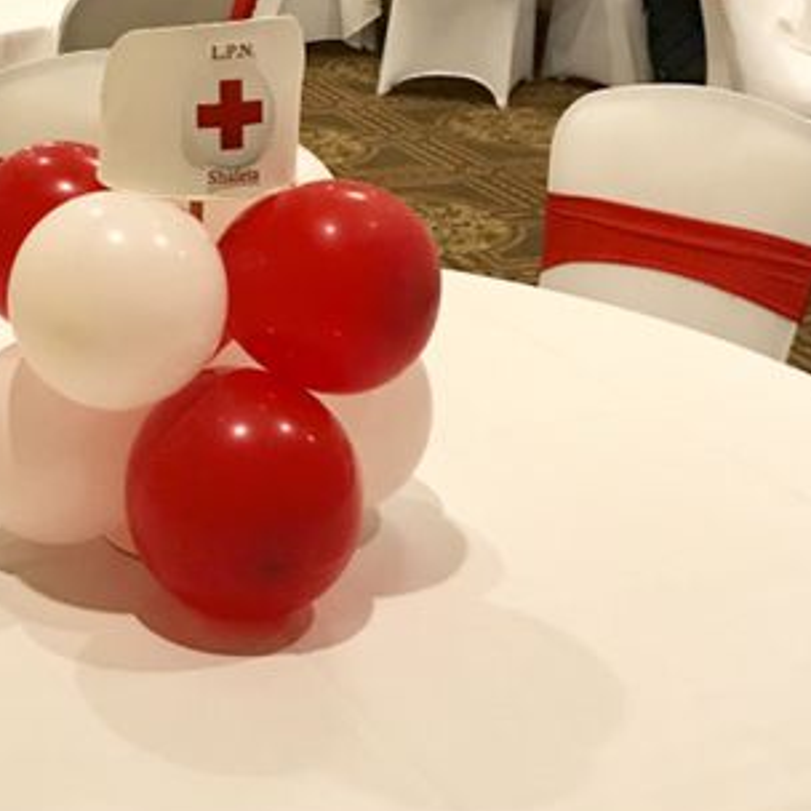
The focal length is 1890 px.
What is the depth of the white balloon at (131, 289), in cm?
139.2
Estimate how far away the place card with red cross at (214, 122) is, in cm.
146.0
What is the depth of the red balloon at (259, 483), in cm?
137.2
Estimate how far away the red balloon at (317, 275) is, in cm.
142.2
